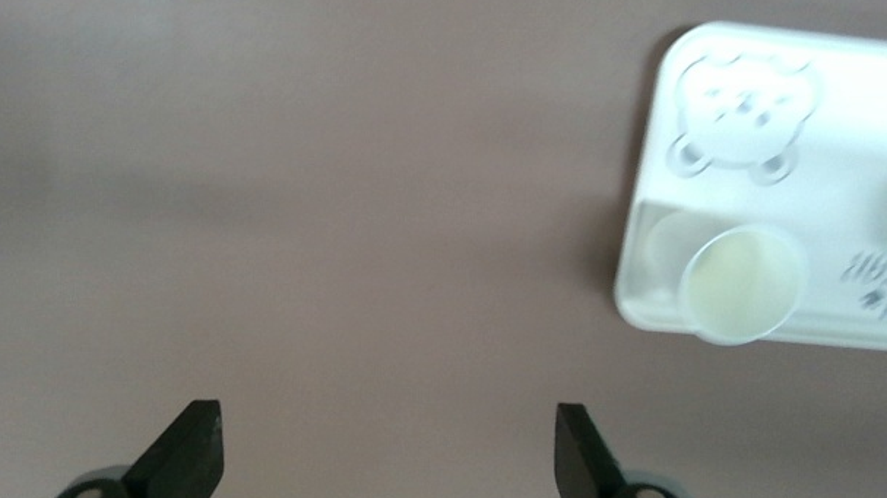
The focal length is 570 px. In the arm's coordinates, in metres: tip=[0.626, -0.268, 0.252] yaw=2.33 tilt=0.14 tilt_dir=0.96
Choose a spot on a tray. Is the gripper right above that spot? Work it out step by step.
Tray: at (829, 83)
Where the gripper would land: (399, 226)
Error right in the picture ~ 0.304 m
Error up in the picture ~ 0.096 m
Picture right, in the arm's axes = (cos(yaw), sin(yaw)) = (cos(2.33), sin(2.33)) = (-0.688, 0.725)
Picture up, in the arm's axes = (-sin(yaw), cos(yaw)) = (-0.725, -0.688)
Move = error right * picture right + error up * picture up = 0.304 * (-0.688, 0.725) + 0.096 * (-0.725, -0.688) = (-0.279, 0.154) m
Target = tip + move = (0.626, -0.268) + (-0.279, 0.154) = (0.347, -0.114) m
Distance to move = sqrt((-0.279)**2 + 0.154**2) = 0.319 m
Lined up (within 0.02 m)? 0.319 >= 0.02, so no
